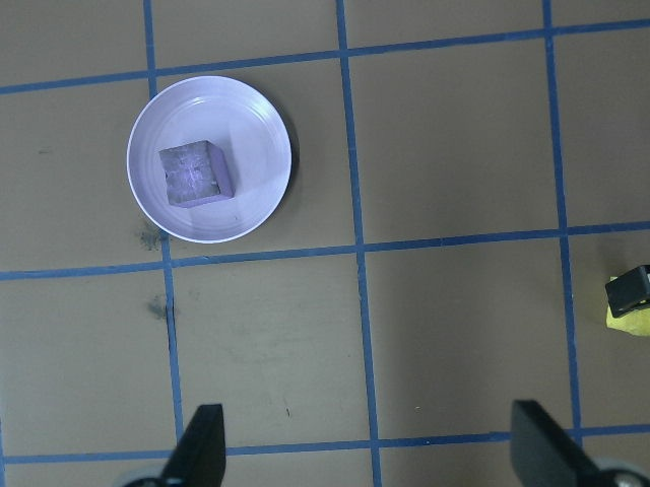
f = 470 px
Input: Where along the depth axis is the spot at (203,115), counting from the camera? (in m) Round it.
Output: 0.58 metres
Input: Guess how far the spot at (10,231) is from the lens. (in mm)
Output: 600 millimetres
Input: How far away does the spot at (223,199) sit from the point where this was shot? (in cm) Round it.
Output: 57 centimetres
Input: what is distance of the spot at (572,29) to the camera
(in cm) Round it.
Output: 55 centimetres
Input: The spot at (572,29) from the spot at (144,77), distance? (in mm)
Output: 523 millimetres
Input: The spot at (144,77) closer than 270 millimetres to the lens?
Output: no
